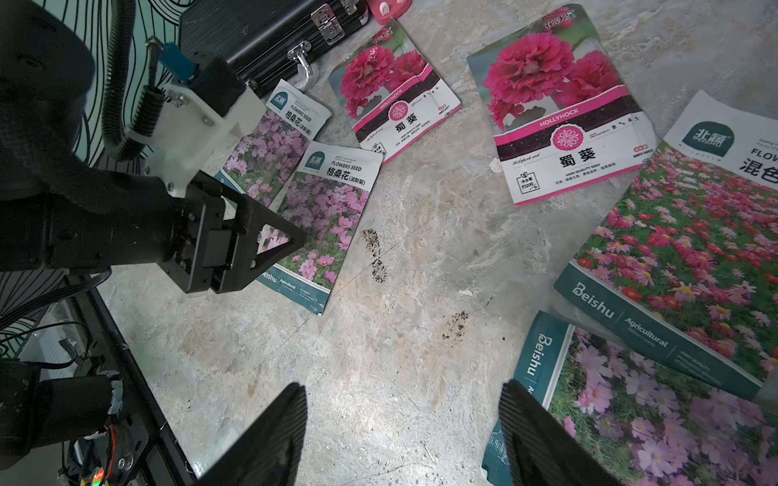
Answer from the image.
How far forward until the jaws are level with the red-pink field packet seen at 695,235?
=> 10.5 centimeters.
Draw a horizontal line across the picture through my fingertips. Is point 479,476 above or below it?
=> Below.
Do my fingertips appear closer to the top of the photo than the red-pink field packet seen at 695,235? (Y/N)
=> N.
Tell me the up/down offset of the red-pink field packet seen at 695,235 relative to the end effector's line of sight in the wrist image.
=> Up: 0.8 centimeters.
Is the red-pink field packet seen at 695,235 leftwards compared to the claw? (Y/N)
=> N.
